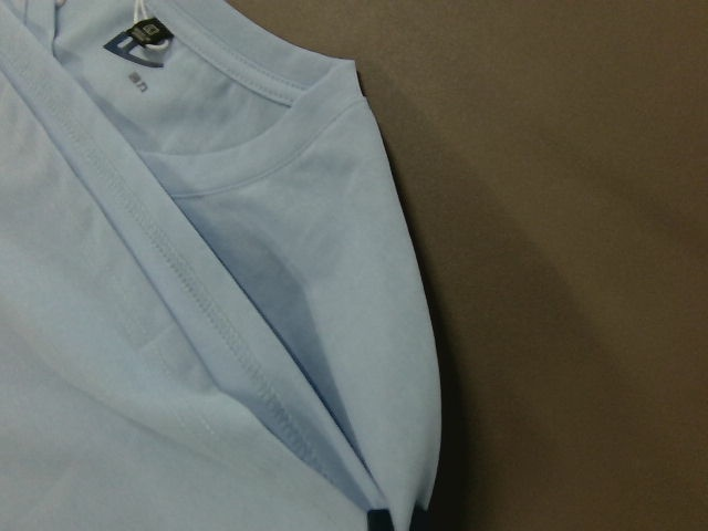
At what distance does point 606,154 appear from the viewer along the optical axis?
0.18 metres

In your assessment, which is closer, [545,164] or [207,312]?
[545,164]

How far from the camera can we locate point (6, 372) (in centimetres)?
23.7

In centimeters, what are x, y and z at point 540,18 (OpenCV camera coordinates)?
(6.8, -9.1, 18.8)

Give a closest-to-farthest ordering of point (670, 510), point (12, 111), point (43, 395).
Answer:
1. point (670, 510)
2. point (43, 395)
3. point (12, 111)

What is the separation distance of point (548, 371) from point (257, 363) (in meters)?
0.10

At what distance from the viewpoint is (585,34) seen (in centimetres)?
18.4

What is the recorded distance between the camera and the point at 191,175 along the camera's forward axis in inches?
8.71

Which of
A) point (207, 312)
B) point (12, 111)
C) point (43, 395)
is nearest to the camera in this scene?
point (207, 312)

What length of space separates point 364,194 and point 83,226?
0.436 ft

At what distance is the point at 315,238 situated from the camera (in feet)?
0.67

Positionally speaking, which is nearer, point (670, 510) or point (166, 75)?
point (670, 510)

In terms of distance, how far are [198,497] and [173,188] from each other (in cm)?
12.6

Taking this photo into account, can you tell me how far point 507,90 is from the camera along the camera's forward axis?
0.622 feet

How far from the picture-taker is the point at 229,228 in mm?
215

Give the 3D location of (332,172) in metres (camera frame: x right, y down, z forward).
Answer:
(-0.009, -0.037, 0.205)

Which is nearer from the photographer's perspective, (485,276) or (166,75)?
(485,276)

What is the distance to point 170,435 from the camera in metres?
0.20

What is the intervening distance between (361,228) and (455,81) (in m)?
0.07

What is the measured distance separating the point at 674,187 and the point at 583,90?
46 millimetres

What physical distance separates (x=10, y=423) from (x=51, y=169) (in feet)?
0.39

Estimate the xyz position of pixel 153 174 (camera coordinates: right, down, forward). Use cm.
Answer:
(-8.9, -4.0, 22.6)

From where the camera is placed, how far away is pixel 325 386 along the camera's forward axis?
186mm
